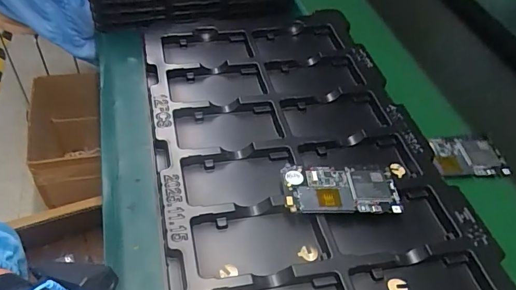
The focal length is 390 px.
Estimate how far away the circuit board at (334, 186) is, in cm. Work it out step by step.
Edges: (283, 189), (397, 189)
Physical span ≈ 12.7 cm
Span in the image = 397 − 283 = 114 px
Depth = focal length × physical span ÷ span in the image = 390 × 12.7 ÷ 114 = 43.4 cm
